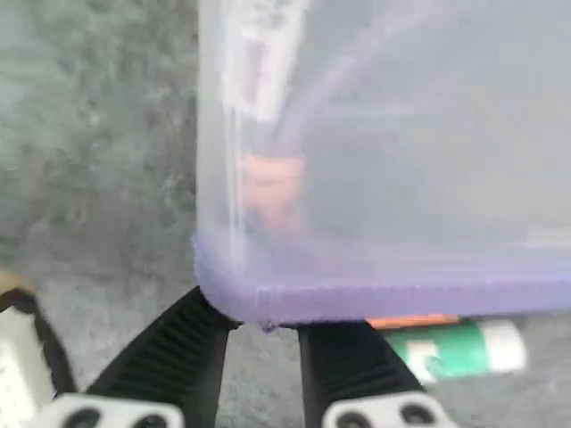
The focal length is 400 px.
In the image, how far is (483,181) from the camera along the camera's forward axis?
0.444ft

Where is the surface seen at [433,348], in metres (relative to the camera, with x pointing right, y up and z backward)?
(0.053, -0.052, -0.155)

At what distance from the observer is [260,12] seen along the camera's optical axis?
0.361 feet

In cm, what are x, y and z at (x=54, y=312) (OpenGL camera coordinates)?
(-9.5, -3.9, -16.0)

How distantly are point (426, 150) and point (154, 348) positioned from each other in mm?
95

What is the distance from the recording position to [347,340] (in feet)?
0.32

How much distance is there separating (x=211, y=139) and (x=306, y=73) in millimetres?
36

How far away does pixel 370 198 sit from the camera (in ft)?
0.41

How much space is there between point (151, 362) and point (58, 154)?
0.08 meters

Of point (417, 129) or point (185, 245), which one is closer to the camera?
point (417, 129)

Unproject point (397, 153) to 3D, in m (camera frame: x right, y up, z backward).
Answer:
(0.031, 0.018, -0.122)

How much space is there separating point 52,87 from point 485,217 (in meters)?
0.14

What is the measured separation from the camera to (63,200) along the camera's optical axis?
137 millimetres

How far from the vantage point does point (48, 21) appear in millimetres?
110

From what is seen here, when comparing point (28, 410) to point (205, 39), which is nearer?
point (205, 39)

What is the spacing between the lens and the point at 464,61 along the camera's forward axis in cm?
11.8

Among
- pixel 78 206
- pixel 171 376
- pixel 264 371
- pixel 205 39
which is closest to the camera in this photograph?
pixel 171 376

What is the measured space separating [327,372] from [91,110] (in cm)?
10.1

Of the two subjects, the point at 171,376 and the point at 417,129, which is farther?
the point at 417,129

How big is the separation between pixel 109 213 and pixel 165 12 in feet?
0.23

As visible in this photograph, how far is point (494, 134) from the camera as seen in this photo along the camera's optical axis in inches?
5.07

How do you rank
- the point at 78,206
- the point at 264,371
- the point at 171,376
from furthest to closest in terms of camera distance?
1. the point at 264,371
2. the point at 78,206
3. the point at 171,376

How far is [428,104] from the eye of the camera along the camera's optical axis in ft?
0.41
